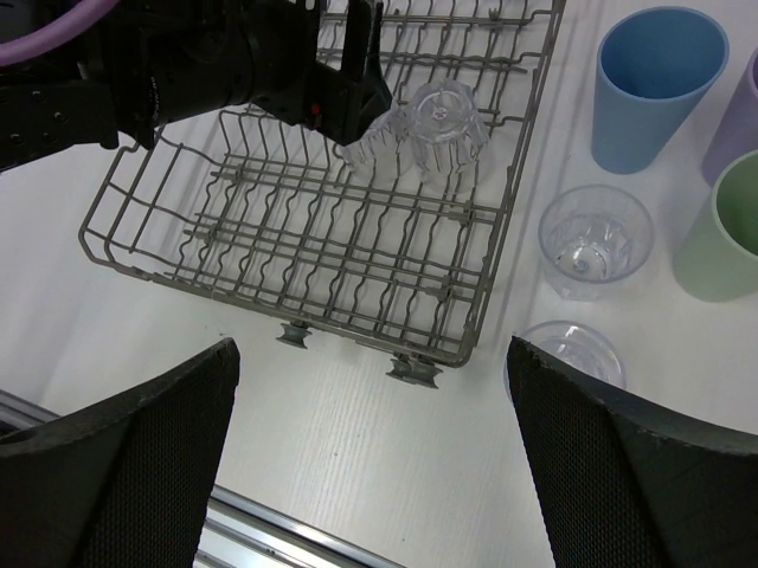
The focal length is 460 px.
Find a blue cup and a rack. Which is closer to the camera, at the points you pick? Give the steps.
Blue cup: pixel (657, 83), depth ≈ 40.0 cm
Rack: pixel (237, 237), depth ≈ 55.0 cm
Compare the depths: 40.0 < 55.0
Closer to the camera: blue cup
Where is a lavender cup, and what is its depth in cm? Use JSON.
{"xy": [740, 113], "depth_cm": 34.0}
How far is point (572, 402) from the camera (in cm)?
10.0
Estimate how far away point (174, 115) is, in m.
0.259
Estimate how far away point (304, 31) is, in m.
0.296
